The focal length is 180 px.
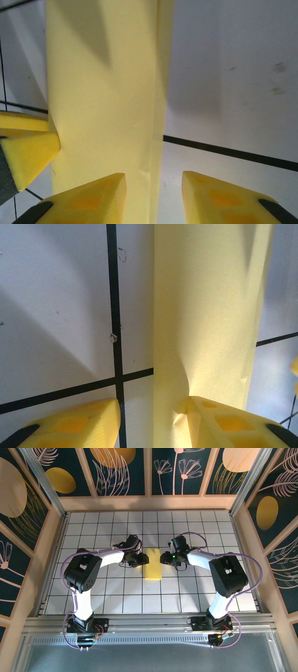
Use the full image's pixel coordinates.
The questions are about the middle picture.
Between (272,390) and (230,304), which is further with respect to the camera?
(272,390)

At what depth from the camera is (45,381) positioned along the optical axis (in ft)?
0.24

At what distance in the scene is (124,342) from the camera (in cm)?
8.6

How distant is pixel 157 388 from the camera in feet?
0.32

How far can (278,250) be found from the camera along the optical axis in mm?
126

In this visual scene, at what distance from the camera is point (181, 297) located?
9.0cm

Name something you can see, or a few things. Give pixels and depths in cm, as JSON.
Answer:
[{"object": "sheet", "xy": [209, 317], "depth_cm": 10.2}]

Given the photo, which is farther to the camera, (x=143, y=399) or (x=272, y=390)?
(x=272, y=390)

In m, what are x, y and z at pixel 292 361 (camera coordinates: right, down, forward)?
(0.140, 0.024, 0.177)

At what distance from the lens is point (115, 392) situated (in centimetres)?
8.9

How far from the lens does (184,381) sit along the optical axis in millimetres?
103

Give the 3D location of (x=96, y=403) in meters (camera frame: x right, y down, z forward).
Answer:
(-0.023, 0.030, 0.082)

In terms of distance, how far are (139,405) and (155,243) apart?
80 mm

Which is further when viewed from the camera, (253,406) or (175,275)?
(253,406)

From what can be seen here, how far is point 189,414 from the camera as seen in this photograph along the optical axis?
3.44 inches

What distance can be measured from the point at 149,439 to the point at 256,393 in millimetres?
106

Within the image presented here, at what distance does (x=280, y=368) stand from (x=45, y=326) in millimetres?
191
